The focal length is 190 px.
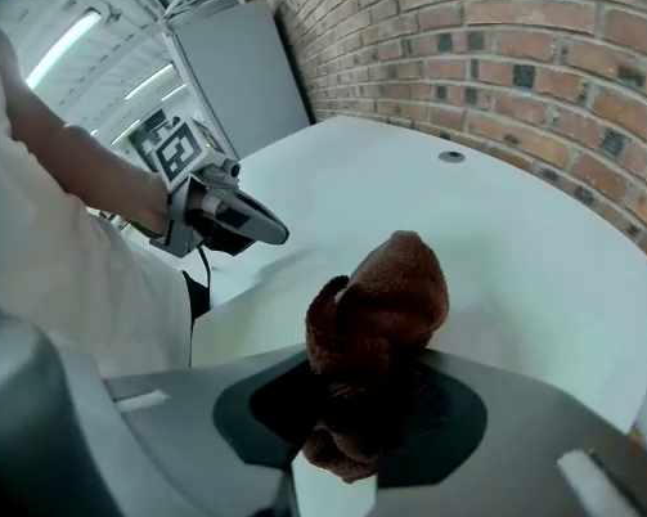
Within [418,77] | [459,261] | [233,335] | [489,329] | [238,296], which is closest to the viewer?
[489,329]

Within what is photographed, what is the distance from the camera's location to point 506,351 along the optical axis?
0.300ft

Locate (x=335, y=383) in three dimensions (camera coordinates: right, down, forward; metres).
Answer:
(0.004, 0.060, 0.085)

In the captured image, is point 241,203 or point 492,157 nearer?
point 241,203

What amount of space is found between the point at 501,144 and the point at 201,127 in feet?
1.74

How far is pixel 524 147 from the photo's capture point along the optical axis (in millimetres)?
218

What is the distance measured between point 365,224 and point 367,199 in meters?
0.06

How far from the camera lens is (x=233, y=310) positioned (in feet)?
0.65

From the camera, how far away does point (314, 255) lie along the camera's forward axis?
0.21 m

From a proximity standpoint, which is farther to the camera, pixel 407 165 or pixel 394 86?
pixel 394 86

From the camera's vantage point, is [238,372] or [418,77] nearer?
[238,372]

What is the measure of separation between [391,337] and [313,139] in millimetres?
751

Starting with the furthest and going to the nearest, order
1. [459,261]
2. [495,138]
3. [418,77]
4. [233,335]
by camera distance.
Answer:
1. [418,77]
2. [495,138]
3. [233,335]
4. [459,261]

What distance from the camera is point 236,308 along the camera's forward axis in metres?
0.20

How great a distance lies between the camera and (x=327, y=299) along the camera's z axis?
0.300 feet

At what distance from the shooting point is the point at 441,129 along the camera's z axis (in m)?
0.38

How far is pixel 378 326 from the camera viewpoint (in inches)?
3.56

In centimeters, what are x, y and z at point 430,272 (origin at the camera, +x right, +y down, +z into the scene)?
(5.5, 0.8, 9.2)

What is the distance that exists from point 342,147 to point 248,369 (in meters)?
0.58

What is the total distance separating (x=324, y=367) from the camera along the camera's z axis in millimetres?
84

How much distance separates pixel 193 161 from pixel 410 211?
0.970ft

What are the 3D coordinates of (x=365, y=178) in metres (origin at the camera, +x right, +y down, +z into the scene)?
(0.085, -0.166, 0.374)

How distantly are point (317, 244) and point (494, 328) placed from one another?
0.821 ft
